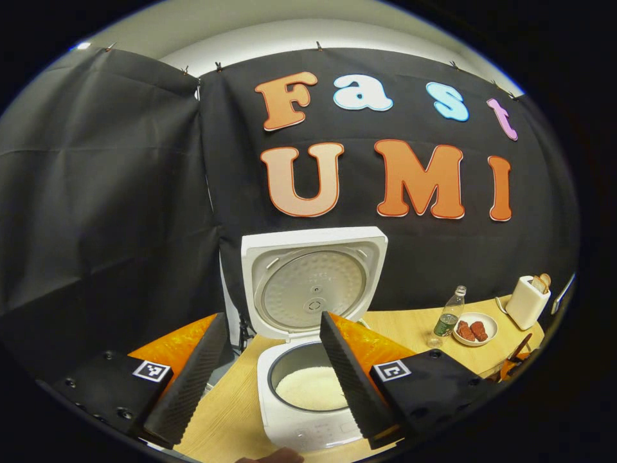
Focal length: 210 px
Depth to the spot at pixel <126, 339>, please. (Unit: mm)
Roughly 360 mm.
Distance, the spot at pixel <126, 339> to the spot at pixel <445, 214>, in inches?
I'd say 45.9 in.
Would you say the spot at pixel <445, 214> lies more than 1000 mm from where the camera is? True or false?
false
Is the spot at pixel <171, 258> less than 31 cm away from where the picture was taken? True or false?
false
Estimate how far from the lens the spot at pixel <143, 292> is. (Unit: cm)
Estimated at 47.7 cm.
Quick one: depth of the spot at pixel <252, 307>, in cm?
Roughly 31.4 cm from the viewpoint.
